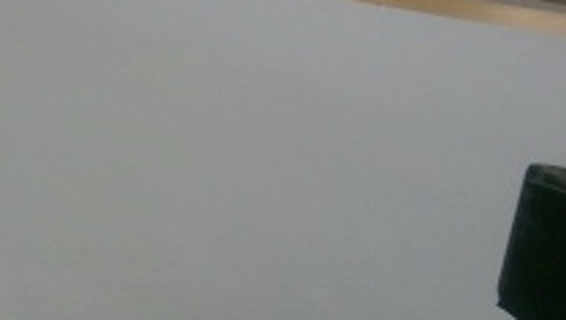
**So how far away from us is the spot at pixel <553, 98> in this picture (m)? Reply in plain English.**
Measured from the camera, the spot at pixel <553, 98> is 0.327 meters away.

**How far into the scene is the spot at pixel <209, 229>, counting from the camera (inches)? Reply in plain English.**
The depth of the spot at pixel <209, 229> is 8.7 inches.

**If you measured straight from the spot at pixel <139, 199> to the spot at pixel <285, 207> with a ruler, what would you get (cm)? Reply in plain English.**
distance from the spot at pixel <139, 199> to the spot at pixel <285, 207> is roughly 5.8 centimeters

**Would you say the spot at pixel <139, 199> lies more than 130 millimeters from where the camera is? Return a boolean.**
True

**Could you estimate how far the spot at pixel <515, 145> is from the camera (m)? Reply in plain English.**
The depth of the spot at pixel <515, 145> is 0.288 meters.

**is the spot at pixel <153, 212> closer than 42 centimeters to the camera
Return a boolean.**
True

